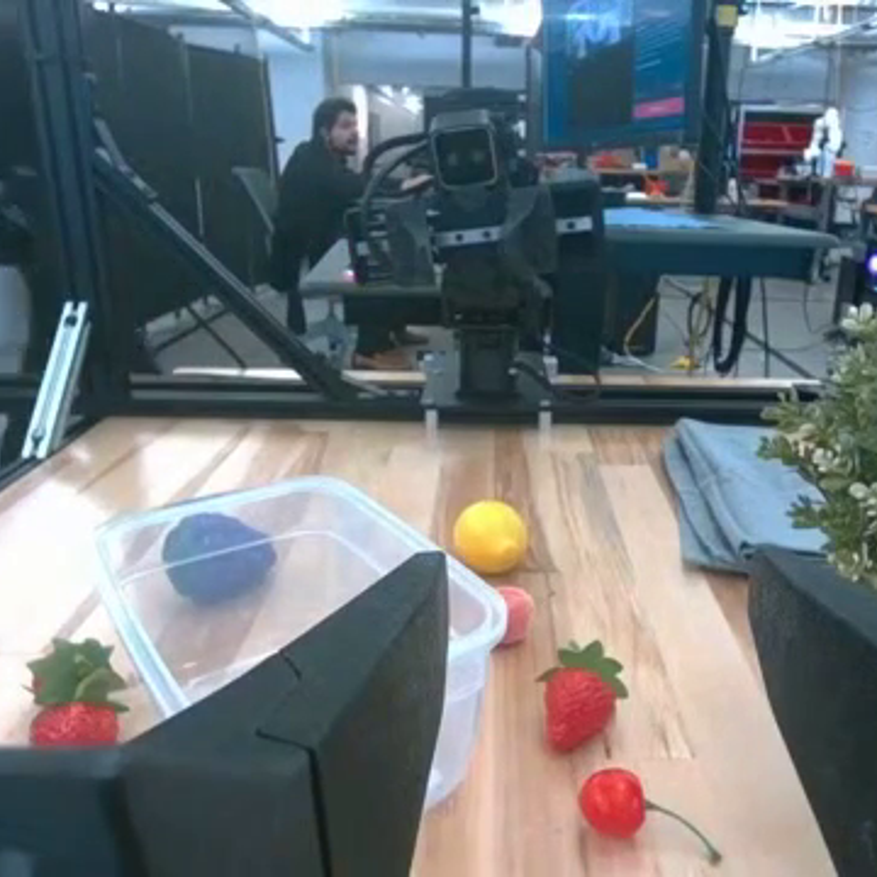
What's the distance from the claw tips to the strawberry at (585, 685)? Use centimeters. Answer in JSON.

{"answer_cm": 25.0}

